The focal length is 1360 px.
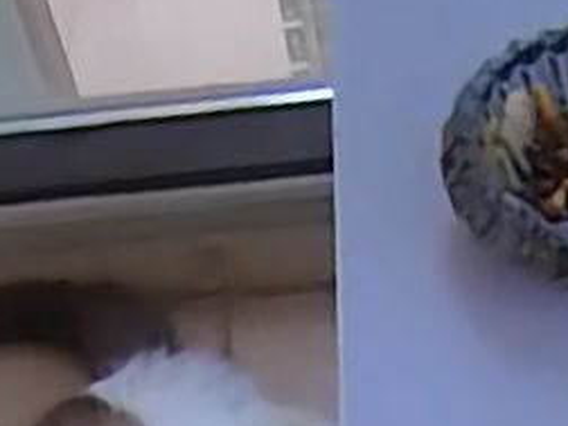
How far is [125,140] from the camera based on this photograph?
1.642 meters

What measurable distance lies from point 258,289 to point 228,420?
0.784 ft

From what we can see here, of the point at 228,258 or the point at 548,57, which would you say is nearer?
the point at 548,57

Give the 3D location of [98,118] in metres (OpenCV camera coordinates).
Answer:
(-0.224, -0.115, 1.661)

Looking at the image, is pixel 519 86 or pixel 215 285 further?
pixel 215 285

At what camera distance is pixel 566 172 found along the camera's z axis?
707 mm

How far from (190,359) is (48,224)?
0.259 metres

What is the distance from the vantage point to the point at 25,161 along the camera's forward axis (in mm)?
1658

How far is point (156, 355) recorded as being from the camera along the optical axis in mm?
1553

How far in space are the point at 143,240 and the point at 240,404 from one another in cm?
25.6

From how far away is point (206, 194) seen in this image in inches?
63.64

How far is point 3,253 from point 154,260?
0.578 ft

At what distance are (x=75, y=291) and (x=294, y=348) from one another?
0.917 ft

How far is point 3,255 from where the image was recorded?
5.363 ft

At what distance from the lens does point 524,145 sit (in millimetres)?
725

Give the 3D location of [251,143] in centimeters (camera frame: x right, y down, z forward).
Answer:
(-3.8, -8.2, 161.1)

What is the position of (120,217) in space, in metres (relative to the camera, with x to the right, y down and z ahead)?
(-0.193, 0.005, 1.636)

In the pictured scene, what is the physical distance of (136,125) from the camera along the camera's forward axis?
1.642 meters

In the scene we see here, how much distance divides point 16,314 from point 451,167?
1108mm

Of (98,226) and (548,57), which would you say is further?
(98,226)

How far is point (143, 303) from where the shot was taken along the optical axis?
1693 millimetres
